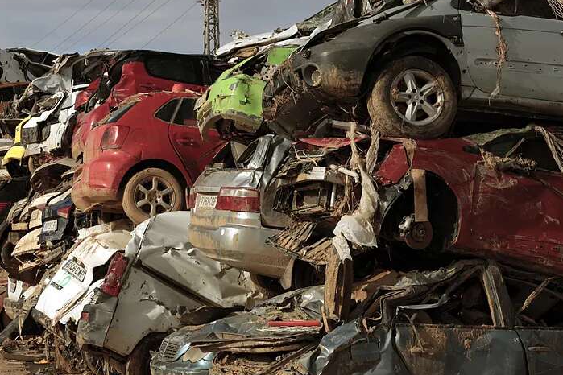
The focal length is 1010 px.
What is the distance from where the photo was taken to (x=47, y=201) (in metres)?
15.1

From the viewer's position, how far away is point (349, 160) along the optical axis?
29.2 ft

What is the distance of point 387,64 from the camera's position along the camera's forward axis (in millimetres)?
9844

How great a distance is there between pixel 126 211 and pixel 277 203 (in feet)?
13.7

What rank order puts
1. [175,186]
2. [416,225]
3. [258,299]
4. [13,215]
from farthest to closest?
1. [13,215]
2. [175,186]
3. [258,299]
4. [416,225]

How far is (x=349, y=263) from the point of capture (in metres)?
8.10

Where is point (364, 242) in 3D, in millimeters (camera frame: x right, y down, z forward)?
(667, 446, 8210)

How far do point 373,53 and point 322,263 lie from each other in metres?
2.30

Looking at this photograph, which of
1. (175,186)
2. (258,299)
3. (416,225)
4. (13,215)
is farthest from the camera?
(13,215)

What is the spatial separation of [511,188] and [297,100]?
2527 mm

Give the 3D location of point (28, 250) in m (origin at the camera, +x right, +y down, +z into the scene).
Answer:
(-3.63, 0.91, 14.30)

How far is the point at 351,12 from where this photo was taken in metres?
12.6

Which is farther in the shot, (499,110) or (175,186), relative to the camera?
(175,186)

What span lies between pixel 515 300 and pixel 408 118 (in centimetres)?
204

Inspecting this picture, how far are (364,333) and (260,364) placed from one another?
35.8 inches

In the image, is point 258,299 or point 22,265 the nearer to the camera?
point 258,299

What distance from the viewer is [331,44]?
9.79 meters

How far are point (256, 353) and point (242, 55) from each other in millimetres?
10302

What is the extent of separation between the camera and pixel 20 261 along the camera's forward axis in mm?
14494

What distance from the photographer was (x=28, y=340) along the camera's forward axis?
13775 mm

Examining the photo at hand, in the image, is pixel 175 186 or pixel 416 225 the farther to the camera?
pixel 175 186

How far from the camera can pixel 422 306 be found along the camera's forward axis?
8.20 meters

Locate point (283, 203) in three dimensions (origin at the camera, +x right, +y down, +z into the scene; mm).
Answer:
(21, 145, 9301)
